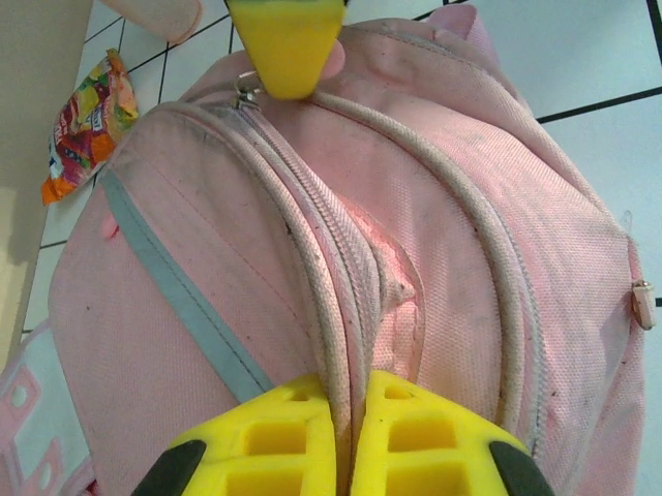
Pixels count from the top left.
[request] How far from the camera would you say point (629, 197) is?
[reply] The camera is 18.9 cm from point (629, 197).
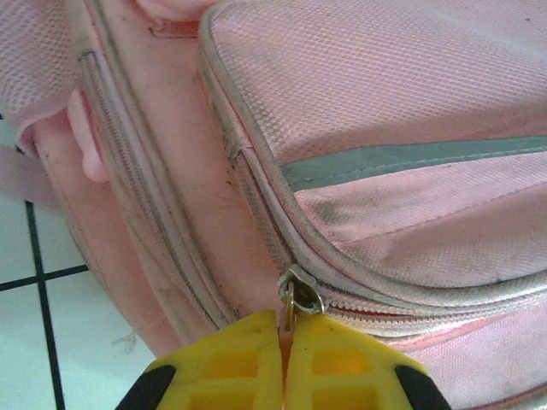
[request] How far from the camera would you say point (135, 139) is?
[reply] The camera is 12.1 cm from point (135, 139).
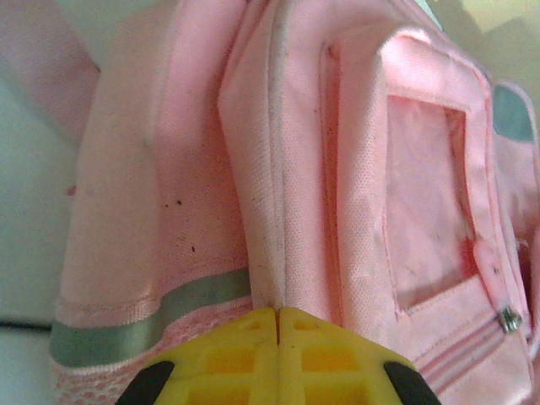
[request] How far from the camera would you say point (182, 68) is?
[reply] The camera is 11.2 cm from point (182, 68).
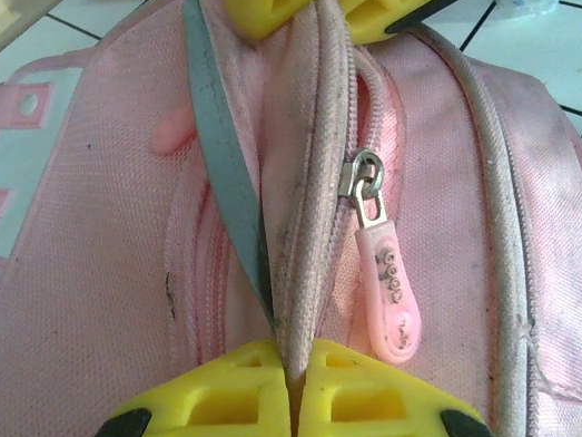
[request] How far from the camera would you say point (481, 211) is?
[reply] The camera is 11.7 cm from point (481, 211).
